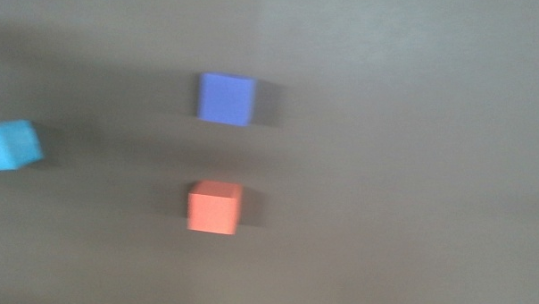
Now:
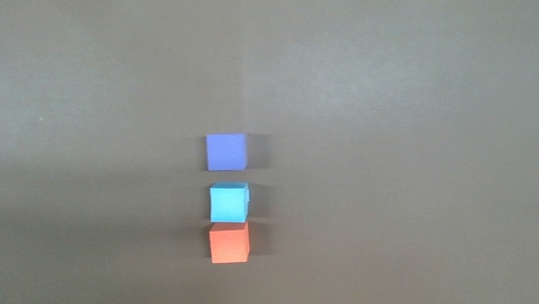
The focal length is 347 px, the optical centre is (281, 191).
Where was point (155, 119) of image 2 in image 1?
[140, 39]
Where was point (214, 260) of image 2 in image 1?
[196, 227]
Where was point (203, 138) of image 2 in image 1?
[199, 75]
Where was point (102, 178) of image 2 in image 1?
[66, 104]
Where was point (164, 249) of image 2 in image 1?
[137, 200]
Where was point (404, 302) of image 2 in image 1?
[398, 299]
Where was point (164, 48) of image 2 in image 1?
out of view
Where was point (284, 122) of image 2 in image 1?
[304, 72]
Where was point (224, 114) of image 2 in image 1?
[230, 49]
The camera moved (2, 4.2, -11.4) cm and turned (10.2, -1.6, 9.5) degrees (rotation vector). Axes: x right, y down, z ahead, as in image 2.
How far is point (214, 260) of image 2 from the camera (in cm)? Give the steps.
In image 1: (196, 227)
Lens distortion: small
With the camera's turn undone = (196, 227) rotated by (-10.2, 1.6, -9.5) degrees = (216, 304)
Parallax in y = 304 − 260 = 44 px
Pixels from centre = 304 − 191 = 113 px
Depth = (focal length × move down − pixels from centre × move ahead) ÷ parallax = (347 × 4.2 − 113 × (-11.4)) ÷ 44 = (1457.4 − (-1288.2)) ÷ 44 = 2745.6 ÷ 44 = 62.4 cm
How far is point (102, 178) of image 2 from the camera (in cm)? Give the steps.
In image 1: (66, 104)
Lens distortion: small
With the camera's turn undone = (66, 104) rotated by (-10.2, 1.6, -9.5) degrees = (77, 202)
Parallax in x = 77 − 102 = -25 px
Pixels from centre = 77 − 281 = -204 px
Depth = (focal length × move right − pixels from centre × move ahead) ÷ parallax = (347 × 2 − (-204) × (-11.4)) ÷ (-25) = (694 − 2325.6) ÷ (-25) = -1631.6 ÷ (-25) = 65.3 cm
